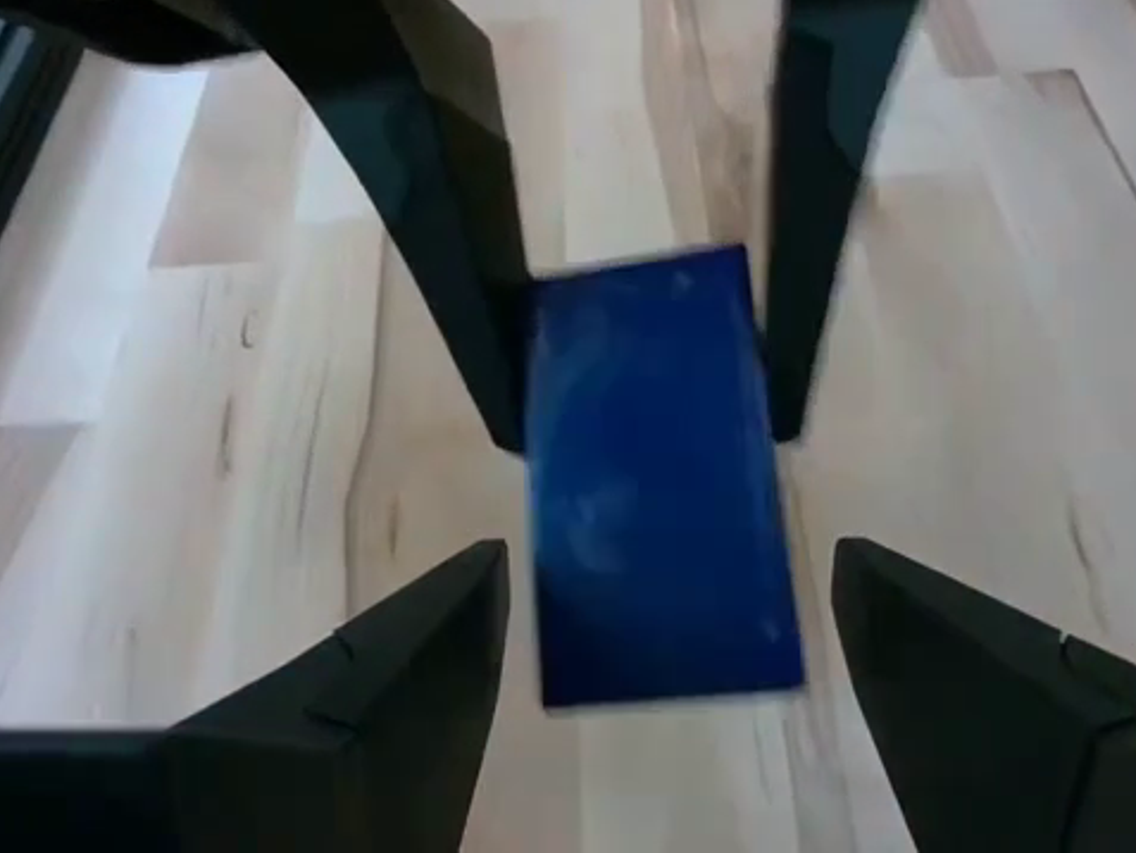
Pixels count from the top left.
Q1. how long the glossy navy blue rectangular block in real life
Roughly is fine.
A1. About 6 cm.

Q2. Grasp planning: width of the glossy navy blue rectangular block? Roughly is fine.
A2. About 3 cm.

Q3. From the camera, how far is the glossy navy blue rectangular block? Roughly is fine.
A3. About 10 cm.

